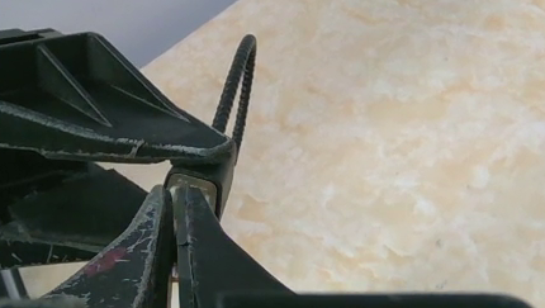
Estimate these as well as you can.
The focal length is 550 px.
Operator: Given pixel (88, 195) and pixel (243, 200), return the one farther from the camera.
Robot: pixel (243, 200)
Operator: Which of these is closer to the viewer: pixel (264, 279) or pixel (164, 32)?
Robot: pixel (264, 279)
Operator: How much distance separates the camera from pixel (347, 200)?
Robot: ~54.0 cm
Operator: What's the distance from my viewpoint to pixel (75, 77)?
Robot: ~19.5 cm
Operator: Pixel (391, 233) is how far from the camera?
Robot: ~50.7 cm
